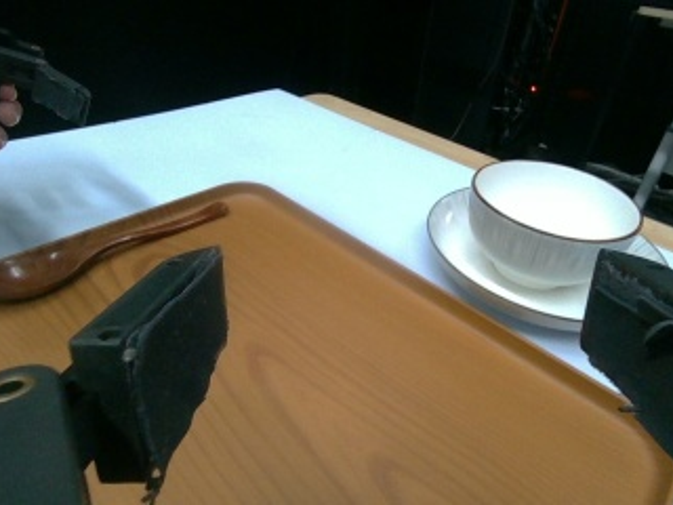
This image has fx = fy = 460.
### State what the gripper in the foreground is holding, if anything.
nothing

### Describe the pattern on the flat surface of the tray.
wood grain

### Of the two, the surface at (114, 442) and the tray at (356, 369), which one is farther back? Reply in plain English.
When the surface at (114, 442) and the tray at (356, 369) are compared by camera distance, the farther is the tray at (356, 369).

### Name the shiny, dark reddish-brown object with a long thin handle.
a spoon

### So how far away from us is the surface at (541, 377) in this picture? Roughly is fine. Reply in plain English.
The photo places the surface at (541, 377) at a depth of 0.27 metres.

